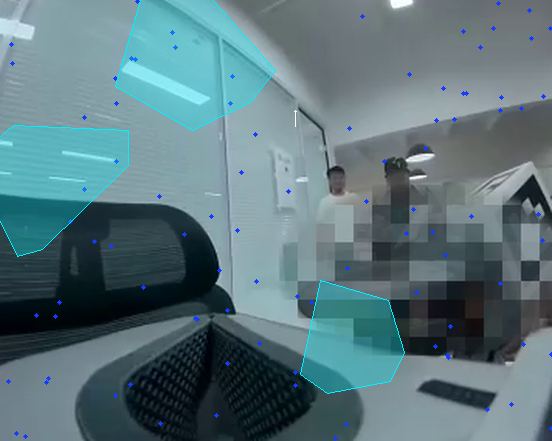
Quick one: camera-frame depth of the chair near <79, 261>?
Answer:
0.227 m
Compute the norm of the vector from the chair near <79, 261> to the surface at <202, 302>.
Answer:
0.235 m
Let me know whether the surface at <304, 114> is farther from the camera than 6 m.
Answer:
no
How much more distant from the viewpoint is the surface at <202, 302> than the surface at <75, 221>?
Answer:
0.175 m
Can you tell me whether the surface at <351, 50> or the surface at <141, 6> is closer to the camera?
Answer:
the surface at <141, 6>
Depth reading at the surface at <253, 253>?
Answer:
1.331 m
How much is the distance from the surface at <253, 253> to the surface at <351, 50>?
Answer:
2.864 m
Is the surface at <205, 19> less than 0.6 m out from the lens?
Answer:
no
